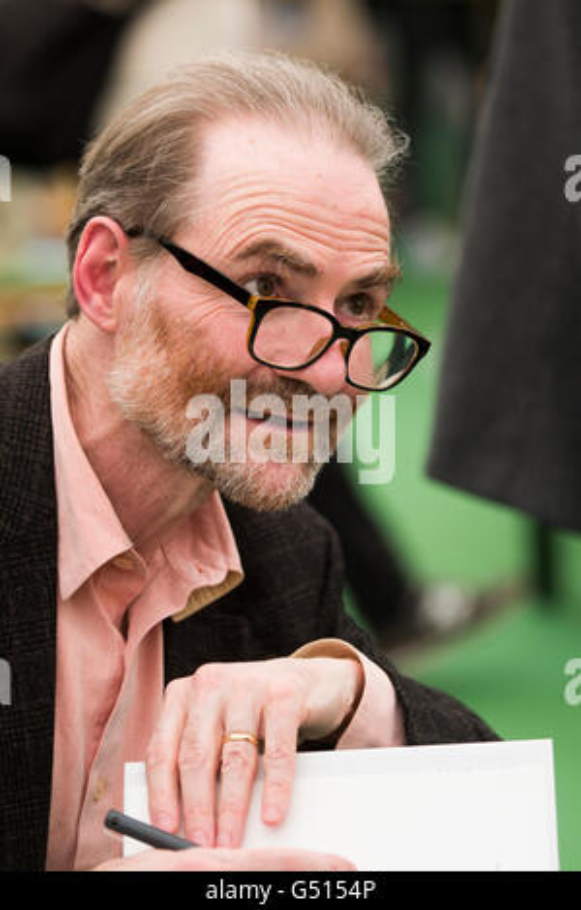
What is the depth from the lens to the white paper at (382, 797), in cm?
153.5
